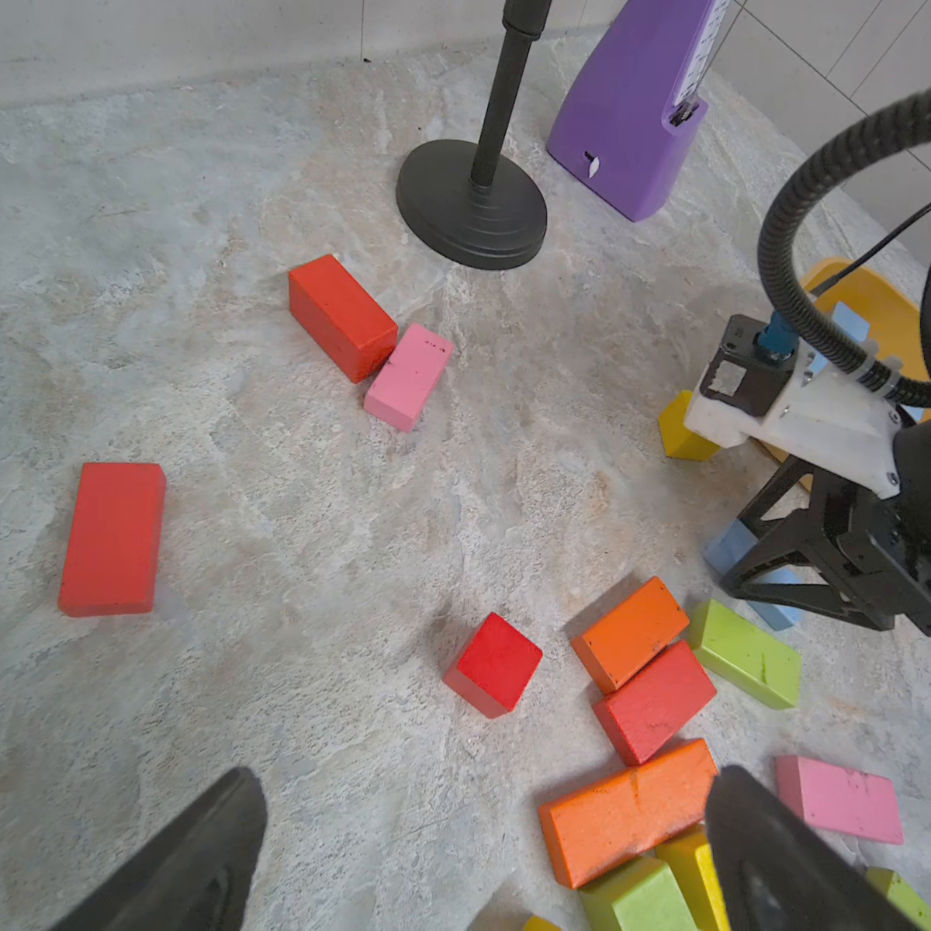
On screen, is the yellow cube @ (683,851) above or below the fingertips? Below
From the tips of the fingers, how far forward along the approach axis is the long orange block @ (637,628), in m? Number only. 0.137
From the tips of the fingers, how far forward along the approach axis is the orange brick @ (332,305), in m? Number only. 0.221
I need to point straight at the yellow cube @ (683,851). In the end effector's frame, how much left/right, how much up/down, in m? right 0.079, then down 0.134
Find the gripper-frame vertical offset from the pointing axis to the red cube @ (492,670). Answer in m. down 0.074
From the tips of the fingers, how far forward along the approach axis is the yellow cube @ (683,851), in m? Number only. 0.064
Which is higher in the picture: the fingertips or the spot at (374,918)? The fingertips
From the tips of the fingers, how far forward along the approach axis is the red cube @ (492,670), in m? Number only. 0.098
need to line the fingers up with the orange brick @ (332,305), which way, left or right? left
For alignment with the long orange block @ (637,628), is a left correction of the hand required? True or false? False
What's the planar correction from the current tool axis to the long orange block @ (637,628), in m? right 0.072, then down 0.088
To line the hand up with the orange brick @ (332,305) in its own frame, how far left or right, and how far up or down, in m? left 0.083, then up 0.042
